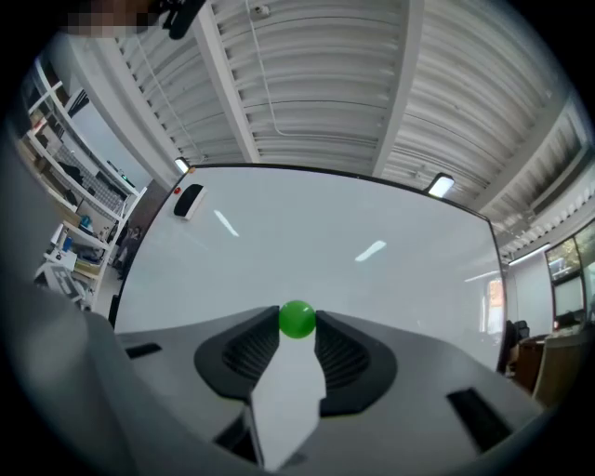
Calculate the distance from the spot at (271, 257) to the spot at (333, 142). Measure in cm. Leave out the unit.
160.3
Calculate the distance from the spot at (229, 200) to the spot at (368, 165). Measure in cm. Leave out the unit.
171.1
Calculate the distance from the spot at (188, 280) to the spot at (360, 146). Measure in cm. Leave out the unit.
177.3
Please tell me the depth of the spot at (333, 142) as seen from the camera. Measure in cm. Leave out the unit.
137.0
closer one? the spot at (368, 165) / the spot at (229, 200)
spot at (229, 200)
